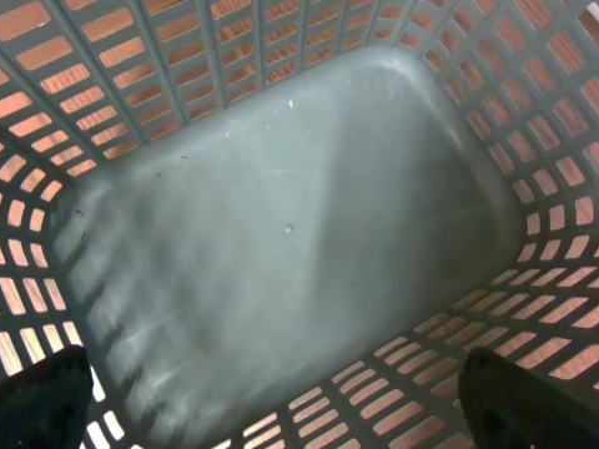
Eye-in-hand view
- depth reading for point (262, 150) (m): 0.32
- distance from camera to point (484, 117) (m): 0.32
- distance camera to point (261, 235) (m): 0.30
- point (456, 155) z-depth (m): 0.33
- distance between point (398, 313) and point (421, 225) (m): 0.07
- range to point (282, 326) (m): 0.29
